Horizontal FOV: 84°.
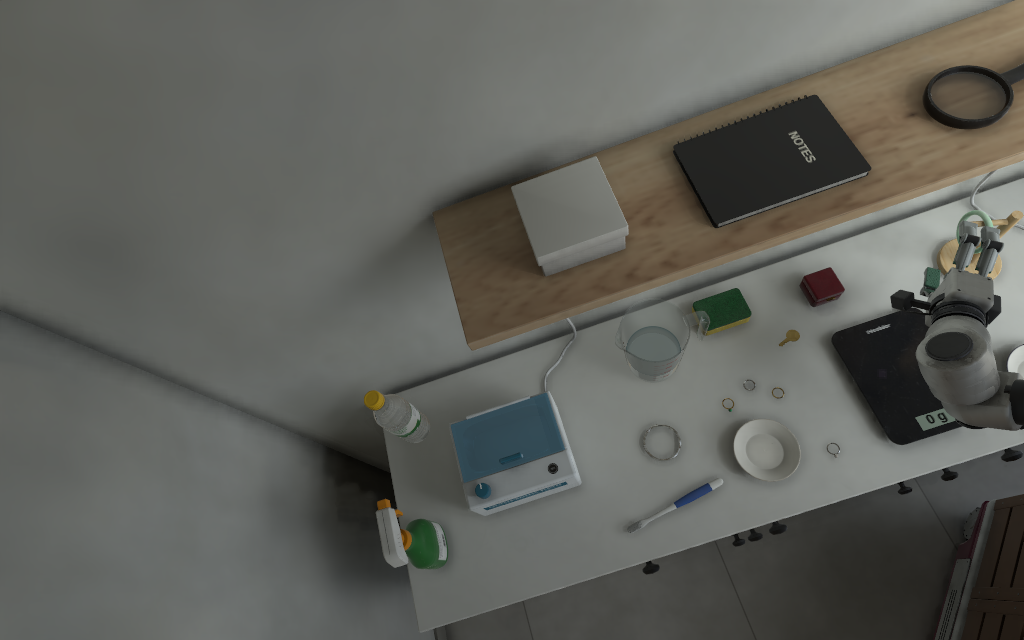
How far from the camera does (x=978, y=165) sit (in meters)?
0.614

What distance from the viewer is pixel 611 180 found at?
2.304ft

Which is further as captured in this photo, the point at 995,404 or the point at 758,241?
the point at 995,404

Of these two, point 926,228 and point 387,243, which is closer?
point 387,243

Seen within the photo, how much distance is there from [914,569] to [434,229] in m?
1.648

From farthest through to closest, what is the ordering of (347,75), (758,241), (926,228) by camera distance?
(926,228) → (758,241) → (347,75)

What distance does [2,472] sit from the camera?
620mm

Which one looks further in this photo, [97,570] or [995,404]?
[995,404]

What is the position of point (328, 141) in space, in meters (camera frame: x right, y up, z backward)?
(-0.194, 0.188, -0.598)

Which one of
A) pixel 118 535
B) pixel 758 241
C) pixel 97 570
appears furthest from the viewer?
pixel 118 535

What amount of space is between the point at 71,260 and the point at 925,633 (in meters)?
2.009

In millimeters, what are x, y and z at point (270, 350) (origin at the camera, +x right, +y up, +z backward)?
(-397, -50, -932)

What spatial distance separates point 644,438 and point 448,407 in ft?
1.291

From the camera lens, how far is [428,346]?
1.075 m

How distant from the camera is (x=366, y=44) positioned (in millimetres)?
516

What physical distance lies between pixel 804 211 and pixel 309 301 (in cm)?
66.8

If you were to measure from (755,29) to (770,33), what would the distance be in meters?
0.024

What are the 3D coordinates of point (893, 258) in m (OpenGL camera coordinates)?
(0.741, 0.119, -1.100)

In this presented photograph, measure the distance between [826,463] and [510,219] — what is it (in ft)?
2.339

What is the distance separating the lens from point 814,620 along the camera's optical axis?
5.085 feet

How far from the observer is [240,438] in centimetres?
106.2

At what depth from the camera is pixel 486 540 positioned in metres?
1.039

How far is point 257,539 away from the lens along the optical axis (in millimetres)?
1010
